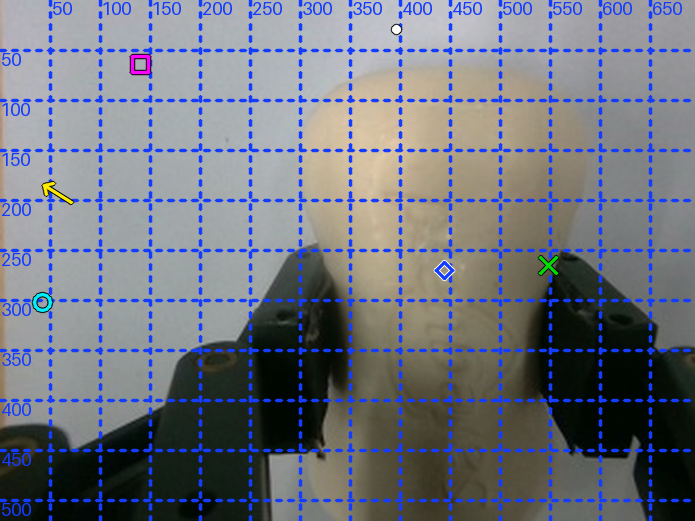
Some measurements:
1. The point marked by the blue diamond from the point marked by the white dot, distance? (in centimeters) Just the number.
6.1
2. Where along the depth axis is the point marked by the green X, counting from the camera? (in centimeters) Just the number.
7.2
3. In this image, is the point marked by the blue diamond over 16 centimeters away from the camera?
No
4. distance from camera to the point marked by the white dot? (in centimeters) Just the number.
10.0
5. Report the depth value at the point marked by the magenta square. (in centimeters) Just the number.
10.9
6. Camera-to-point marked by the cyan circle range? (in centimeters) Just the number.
12.5
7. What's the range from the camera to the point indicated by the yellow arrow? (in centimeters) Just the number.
11.8
